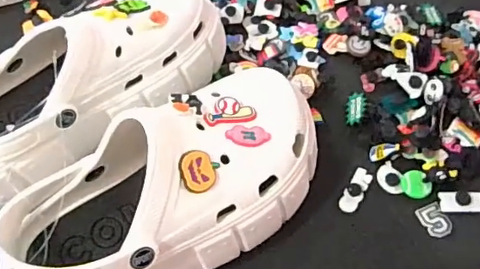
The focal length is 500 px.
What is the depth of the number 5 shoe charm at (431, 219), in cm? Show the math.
Edges: (424, 205), (445, 236)
Physical size: about 2.9 cm
Apparent size = sqrt((445 - 424)^2 + (236 - 205)^2) = 37 px
Depth = focal length * physical size / apparent size = 500 * 2.9 / 37 = 39.2 cm
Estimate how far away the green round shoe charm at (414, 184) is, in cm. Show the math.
Edges: (400, 185), (432, 185)
Physical size: about 2.6 cm
Apparent size = 432 - 400 = 32 px
Depth = focal length * physical size / apparent size = 500 * 2.6 / 32 = 40.6 cm
